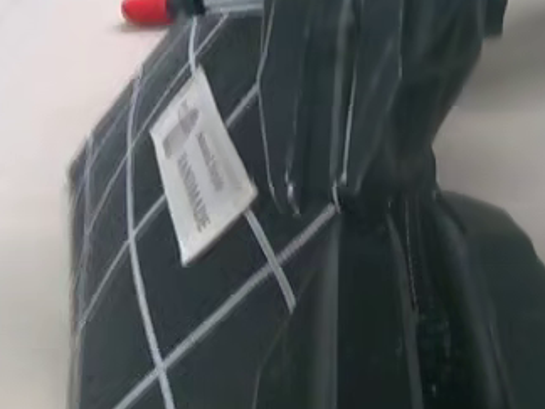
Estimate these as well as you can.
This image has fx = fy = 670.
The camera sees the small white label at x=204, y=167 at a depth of sixteen centimetres.
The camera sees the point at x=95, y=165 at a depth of twenty-three centimetres.
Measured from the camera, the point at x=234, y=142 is sixteen centimetres away.
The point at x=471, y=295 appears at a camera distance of seven centimetres.
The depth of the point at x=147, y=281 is sixteen centimetres.
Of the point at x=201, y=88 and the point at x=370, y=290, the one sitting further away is the point at x=201, y=88.
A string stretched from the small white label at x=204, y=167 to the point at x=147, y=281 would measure three centimetres.
